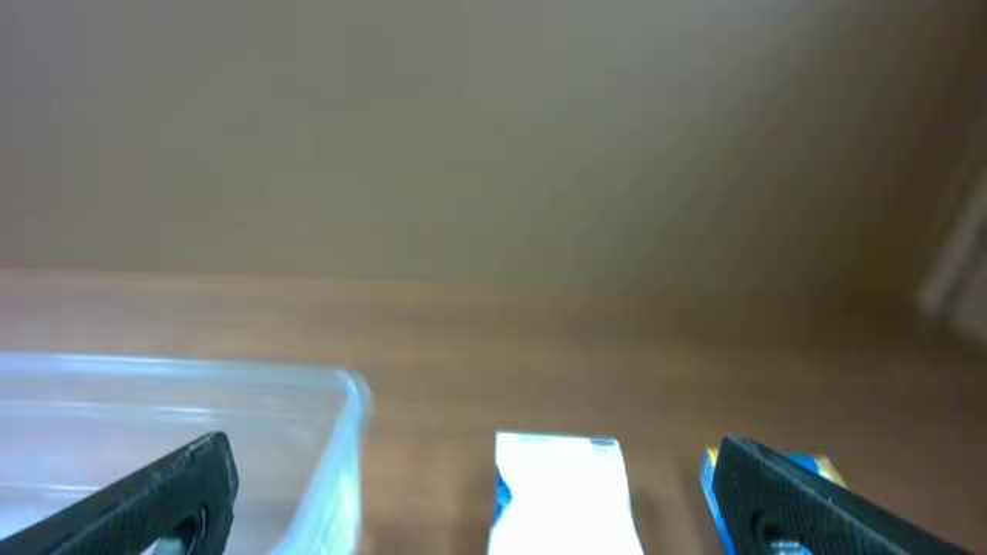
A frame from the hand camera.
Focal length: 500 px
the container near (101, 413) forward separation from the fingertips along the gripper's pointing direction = 24cm
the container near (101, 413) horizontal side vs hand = left
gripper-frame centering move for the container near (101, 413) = 31cm left and 19cm down
